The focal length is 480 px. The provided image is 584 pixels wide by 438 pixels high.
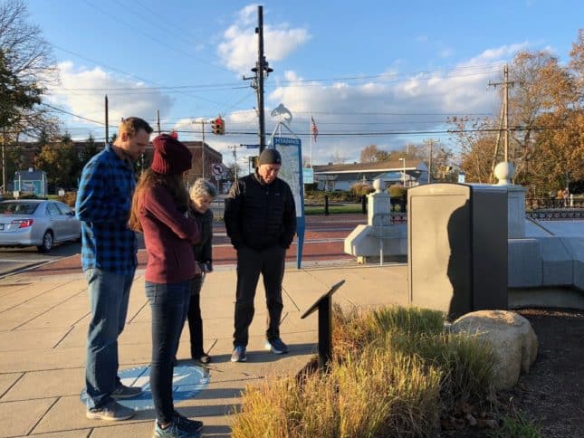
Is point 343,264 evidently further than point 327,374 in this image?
Yes

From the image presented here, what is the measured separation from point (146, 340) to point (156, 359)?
96.1 inches

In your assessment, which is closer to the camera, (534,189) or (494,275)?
(494,275)

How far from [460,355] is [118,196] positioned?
2.51 metres

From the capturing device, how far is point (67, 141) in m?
65.5

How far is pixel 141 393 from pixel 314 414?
1780 mm

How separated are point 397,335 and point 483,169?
143 ft

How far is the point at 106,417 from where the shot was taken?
3174 mm

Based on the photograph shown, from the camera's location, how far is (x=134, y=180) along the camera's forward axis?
3409 mm

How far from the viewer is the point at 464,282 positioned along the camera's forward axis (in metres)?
4.77

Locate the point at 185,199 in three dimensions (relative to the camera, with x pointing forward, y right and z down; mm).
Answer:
(2876, -641, -117)

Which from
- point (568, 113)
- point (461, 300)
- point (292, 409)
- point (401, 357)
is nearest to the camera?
point (292, 409)

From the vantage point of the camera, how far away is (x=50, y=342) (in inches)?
198

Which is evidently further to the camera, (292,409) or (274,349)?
(274,349)

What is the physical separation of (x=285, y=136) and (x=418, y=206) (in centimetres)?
470

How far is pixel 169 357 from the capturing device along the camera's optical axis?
2796 mm

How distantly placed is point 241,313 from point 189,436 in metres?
1.55

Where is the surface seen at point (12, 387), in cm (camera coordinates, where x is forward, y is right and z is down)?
(380, -220, 133)

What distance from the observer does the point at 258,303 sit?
659cm

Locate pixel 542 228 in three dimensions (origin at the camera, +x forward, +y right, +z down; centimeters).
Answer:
(731, 386, 15)

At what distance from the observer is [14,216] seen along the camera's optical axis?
12.9 meters

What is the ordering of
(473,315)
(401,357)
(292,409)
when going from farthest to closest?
(473,315) > (401,357) > (292,409)

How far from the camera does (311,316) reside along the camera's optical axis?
229 inches
